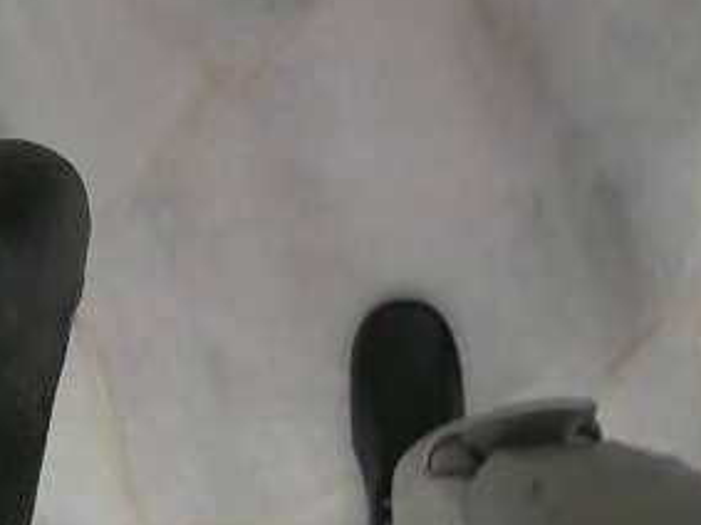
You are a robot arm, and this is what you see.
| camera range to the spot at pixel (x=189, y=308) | 0.626 meters. |
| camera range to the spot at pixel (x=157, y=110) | 0.621 meters. |
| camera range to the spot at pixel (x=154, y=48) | 0.619 meters. |
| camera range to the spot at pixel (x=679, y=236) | 0.640 meters. |
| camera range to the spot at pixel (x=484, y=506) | 0.307 meters. |
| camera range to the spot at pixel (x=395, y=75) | 0.625 meters. |
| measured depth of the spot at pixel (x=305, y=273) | 0.627 meters. |
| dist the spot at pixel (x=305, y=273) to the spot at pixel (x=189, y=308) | 0.075 meters. |
